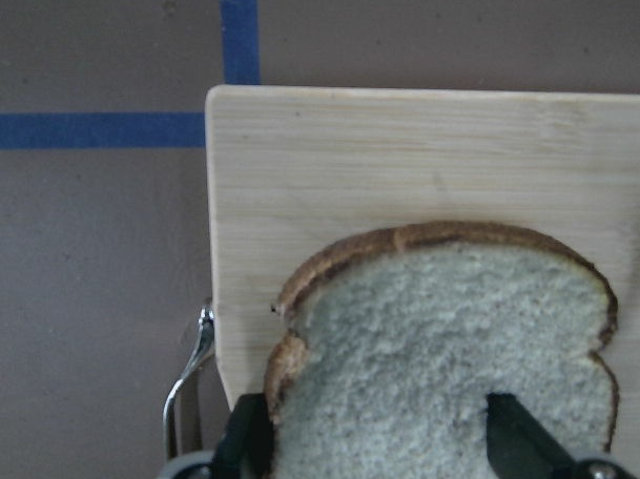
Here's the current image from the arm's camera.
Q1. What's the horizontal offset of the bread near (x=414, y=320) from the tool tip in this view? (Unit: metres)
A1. 0.009 m right

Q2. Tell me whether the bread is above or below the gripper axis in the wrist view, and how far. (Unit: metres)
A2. 0.038 m up

